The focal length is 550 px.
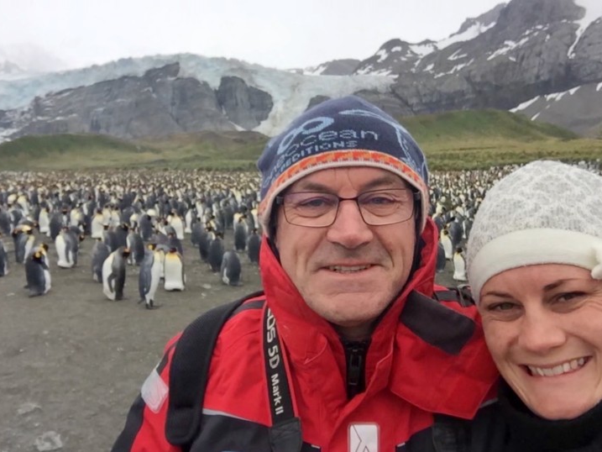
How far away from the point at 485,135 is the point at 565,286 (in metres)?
59.4

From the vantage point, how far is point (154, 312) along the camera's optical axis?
23.5ft

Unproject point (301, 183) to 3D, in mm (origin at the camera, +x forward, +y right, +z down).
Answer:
(1324, 2, -102)

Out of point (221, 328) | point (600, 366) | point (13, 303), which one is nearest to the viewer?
point (600, 366)

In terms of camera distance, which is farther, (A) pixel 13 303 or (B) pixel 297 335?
(A) pixel 13 303

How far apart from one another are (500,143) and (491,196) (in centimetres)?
5393

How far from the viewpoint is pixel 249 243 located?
10.2m

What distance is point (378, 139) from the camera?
4.38ft

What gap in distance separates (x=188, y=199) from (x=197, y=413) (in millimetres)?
16813

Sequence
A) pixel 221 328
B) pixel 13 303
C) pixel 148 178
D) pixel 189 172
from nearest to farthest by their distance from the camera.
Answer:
pixel 221 328 < pixel 13 303 < pixel 148 178 < pixel 189 172

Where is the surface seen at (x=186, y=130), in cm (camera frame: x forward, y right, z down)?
(7919, -1633, -1364)

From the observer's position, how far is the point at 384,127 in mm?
1368

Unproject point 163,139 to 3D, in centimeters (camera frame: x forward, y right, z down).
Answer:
(6632, -1647, -1030)

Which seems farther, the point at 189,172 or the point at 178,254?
the point at 189,172

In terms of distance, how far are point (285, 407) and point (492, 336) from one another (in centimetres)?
51

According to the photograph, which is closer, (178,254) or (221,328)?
(221,328)

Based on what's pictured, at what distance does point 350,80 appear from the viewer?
73309 mm

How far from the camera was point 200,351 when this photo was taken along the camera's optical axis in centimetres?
137

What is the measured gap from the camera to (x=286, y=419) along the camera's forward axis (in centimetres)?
123

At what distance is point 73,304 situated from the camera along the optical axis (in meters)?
7.54

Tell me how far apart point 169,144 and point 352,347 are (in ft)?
207

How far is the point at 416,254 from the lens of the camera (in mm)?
1385

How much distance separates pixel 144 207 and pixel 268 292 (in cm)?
1621
